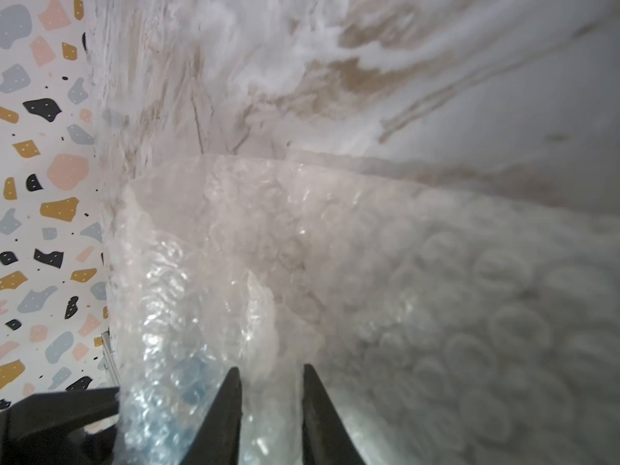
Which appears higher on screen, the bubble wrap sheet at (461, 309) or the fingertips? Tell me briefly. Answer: The bubble wrap sheet at (461, 309) is higher in the image.
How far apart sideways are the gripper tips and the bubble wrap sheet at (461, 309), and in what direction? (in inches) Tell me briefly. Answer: 1.9 inches to the right, roughly.
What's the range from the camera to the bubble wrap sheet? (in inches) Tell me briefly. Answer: Depth: 2.6 inches.
